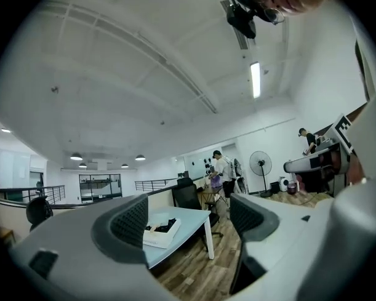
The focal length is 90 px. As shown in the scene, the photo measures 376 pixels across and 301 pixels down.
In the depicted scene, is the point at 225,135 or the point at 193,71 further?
the point at 225,135

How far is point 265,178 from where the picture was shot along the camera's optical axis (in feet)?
7.928

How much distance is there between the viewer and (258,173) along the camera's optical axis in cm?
241.2

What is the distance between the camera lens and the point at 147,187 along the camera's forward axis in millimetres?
6002

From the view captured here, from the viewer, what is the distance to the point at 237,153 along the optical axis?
4720 mm

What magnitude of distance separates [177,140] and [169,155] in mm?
953

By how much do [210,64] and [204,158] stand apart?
15.626ft

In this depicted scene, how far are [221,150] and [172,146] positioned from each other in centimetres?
286.3

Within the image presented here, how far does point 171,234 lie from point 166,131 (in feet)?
15.659

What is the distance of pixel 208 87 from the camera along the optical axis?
235.9cm

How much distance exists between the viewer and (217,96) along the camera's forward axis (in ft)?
9.166

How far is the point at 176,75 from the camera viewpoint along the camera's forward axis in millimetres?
1774

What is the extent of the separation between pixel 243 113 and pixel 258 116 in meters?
0.516

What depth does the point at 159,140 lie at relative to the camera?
527.3 cm

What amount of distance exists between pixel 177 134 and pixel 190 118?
3.422 ft

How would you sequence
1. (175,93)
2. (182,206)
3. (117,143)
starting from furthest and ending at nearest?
(117,143) > (175,93) > (182,206)

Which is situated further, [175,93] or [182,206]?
[175,93]

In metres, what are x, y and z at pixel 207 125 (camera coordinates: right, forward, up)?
(0.809, 3.698, 1.042)

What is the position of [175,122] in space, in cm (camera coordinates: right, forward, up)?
(-57.5, 420.6, 129.2)

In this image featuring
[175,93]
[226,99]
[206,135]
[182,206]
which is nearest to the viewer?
[182,206]

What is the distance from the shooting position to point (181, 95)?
2666 millimetres

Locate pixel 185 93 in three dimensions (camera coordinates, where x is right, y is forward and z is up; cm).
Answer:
(-10.1, 262.6, 176.6)
